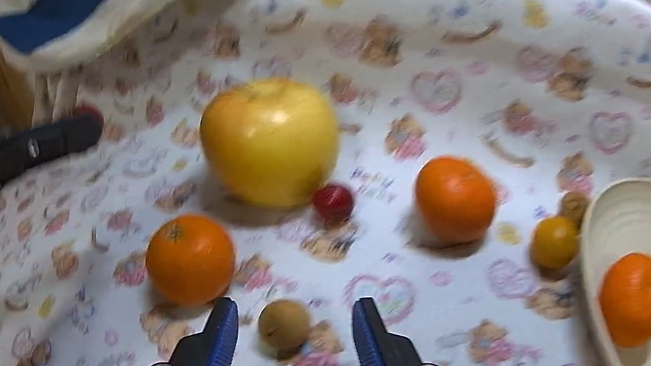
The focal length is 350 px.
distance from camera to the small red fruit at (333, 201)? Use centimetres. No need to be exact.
20cm
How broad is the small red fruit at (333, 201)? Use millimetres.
24mm
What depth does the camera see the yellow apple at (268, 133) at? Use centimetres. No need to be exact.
19cm
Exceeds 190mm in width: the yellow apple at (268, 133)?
nope
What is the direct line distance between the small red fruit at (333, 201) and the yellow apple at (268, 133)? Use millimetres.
55mm
